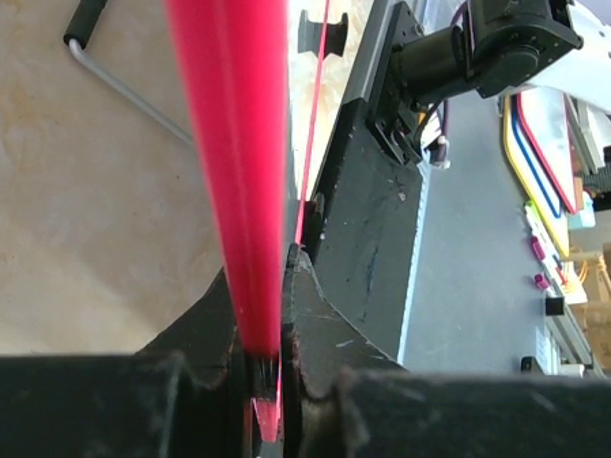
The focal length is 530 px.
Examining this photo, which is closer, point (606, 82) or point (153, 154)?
point (153, 154)

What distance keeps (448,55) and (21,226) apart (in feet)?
1.265

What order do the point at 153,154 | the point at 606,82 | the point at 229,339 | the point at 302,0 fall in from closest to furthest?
the point at 229,339, the point at 153,154, the point at 302,0, the point at 606,82

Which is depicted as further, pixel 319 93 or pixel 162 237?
pixel 319 93

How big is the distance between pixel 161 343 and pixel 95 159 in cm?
16.5

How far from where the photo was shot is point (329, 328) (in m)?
0.092

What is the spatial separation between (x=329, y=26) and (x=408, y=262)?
8.12 inches

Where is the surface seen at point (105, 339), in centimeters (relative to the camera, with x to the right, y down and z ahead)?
(-8.3, 4.6, 21.8)

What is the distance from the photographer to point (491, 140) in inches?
29.88

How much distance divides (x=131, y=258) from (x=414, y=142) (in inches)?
12.98

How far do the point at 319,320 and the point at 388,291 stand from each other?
337 millimetres

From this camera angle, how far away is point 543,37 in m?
0.415

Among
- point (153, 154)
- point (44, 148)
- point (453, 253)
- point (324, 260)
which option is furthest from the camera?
point (453, 253)

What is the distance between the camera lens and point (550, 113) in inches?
40.18

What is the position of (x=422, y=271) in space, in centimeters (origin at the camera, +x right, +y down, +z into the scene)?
(10.4, 3.7, 48.9)

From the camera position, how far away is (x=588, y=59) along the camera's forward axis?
0.447 meters

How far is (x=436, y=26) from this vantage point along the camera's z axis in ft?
2.160

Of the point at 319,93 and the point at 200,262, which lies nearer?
the point at 200,262

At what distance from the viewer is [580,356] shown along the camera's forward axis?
33.45 inches

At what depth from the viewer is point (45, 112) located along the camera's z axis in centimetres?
21.0

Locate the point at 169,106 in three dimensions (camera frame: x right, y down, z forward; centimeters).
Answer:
(-7.1, -6.3, 26.8)

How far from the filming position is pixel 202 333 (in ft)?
0.291

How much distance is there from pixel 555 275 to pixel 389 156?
517 millimetres
